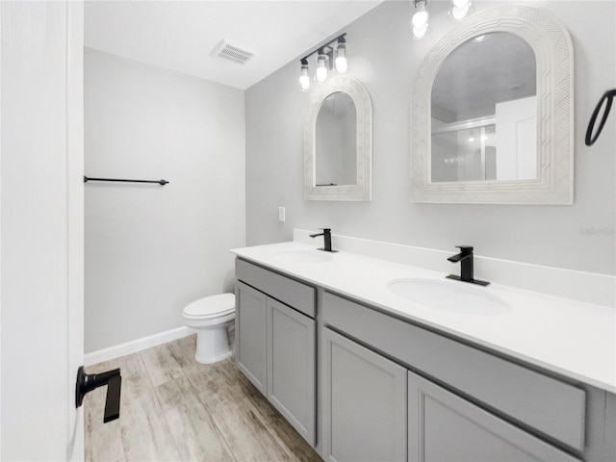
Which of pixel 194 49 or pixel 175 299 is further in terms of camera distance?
pixel 175 299

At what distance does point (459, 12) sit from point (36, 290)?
161cm

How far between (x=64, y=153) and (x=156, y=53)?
2.23 m

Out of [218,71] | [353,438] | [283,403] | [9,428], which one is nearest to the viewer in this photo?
[9,428]

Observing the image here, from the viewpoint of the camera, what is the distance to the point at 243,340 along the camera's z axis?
1810mm

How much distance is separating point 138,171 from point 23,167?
2.27 meters

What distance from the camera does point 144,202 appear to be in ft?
7.47

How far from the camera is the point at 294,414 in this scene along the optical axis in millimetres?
1376

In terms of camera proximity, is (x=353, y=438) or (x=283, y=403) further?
(x=283, y=403)

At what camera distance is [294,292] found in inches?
53.0

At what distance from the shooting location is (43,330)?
33 centimetres

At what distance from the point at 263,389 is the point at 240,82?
2.54m

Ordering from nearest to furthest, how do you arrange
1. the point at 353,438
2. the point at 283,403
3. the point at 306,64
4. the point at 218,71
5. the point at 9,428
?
the point at 9,428 < the point at 353,438 < the point at 283,403 < the point at 306,64 < the point at 218,71

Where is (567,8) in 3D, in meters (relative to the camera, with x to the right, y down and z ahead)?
(0.93, -0.80, 1.00)

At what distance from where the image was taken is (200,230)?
2.57 meters

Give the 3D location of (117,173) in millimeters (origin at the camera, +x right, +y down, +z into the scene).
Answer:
(-1467, -442, 2135)

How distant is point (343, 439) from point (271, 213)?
1.76 meters

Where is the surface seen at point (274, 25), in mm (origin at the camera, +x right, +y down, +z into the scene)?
(-213, -1316, 1771)

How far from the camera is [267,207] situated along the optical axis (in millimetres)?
2549

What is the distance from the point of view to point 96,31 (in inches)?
71.7

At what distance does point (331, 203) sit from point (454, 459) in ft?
4.72

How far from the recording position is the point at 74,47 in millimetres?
493
